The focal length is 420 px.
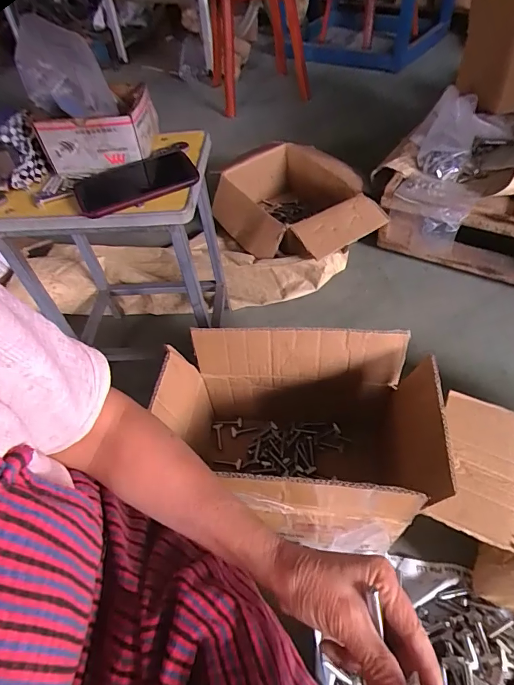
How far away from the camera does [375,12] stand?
2230mm

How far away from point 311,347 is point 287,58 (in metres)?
2.02

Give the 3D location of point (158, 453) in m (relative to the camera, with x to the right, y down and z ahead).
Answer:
(-0.087, 0.098, 0.370)

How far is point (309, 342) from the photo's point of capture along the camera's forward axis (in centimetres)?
65.2

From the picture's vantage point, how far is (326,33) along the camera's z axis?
2.27 m

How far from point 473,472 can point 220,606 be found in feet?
1.37

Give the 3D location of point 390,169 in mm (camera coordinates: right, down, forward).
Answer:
(351, -454, 1100)

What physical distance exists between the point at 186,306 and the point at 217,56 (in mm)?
1311

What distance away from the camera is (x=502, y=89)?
1150mm

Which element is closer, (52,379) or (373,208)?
(52,379)

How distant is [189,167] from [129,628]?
0.56 m

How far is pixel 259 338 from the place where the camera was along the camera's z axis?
65.3 centimetres

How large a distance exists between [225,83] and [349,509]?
1875 mm

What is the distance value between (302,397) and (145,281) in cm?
52.4

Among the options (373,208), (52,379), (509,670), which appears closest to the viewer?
(52,379)

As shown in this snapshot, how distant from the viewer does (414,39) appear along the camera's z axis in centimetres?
227.2

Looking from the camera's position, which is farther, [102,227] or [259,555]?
[102,227]

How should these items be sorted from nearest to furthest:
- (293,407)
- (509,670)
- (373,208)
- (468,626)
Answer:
(509,670) → (468,626) → (293,407) → (373,208)

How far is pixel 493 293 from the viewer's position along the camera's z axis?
3.397 feet

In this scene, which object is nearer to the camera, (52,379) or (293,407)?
(52,379)

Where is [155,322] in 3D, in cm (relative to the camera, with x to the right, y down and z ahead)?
(-25.9, -5.1, 106.9)

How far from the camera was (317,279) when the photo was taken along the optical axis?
1.05 m

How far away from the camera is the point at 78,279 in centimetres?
99.0
